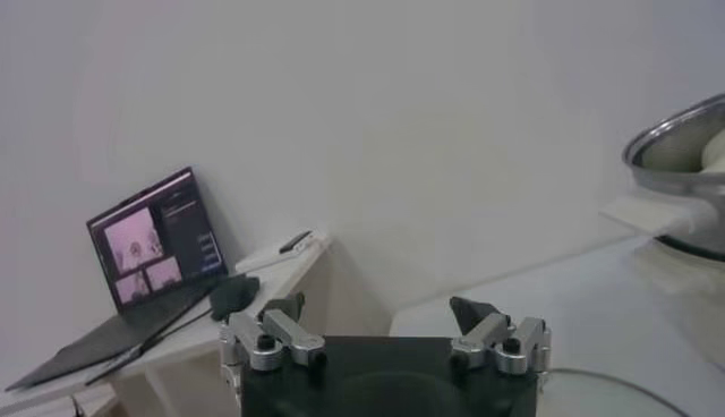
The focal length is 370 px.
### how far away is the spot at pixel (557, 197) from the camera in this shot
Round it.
26 in.

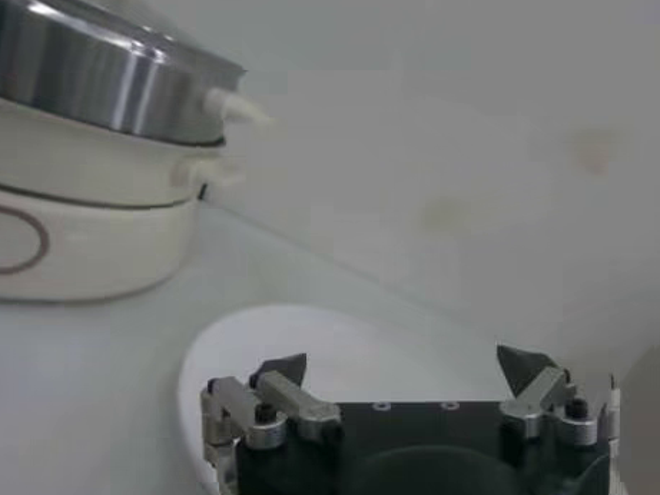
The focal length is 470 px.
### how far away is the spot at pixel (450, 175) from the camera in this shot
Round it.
27 in.

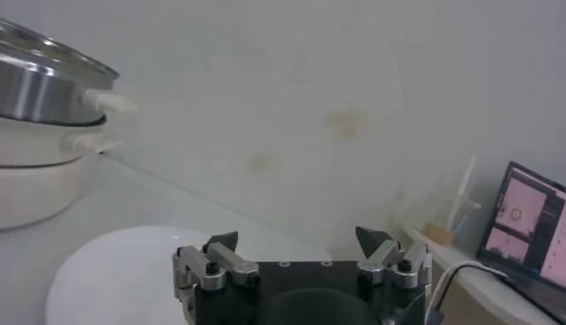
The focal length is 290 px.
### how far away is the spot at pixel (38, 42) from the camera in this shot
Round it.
19 in.

